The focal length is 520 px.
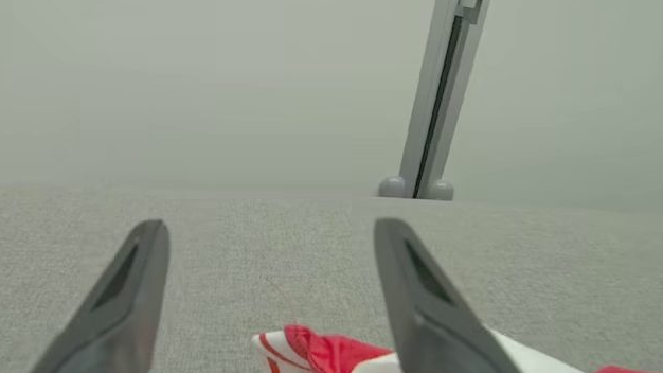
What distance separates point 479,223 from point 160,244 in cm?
37.5

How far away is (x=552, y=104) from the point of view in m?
0.780

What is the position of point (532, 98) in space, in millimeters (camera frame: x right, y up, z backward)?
(290, 128, -773)

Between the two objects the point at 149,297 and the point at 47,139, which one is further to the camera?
the point at 47,139

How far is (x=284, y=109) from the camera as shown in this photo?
29.14 inches

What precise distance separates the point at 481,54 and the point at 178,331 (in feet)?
1.991

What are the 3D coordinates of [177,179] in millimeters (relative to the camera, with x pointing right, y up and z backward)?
(-228, 11, -761)

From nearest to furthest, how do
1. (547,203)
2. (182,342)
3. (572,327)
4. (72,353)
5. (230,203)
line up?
(72,353) → (182,342) → (572,327) → (230,203) → (547,203)

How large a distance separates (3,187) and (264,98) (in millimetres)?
389

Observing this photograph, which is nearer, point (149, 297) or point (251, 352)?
point (149, 297)

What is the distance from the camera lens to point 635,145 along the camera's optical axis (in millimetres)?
825

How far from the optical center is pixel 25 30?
645 mm

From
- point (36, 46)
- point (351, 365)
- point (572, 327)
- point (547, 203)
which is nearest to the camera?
point (351, 365)

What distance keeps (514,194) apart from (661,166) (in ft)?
0.772

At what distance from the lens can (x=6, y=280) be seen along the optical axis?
0.960 ft

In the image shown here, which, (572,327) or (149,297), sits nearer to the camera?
(149,297)

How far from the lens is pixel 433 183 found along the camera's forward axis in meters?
0.820

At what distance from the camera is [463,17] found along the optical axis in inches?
28.34

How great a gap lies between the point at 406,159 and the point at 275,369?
0.579 meters

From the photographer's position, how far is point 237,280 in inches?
12.53

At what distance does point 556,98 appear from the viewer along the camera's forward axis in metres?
0.776

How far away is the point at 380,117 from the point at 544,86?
0.776ft

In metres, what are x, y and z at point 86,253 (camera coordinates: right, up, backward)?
(-0.160, -0.044, -0.327)
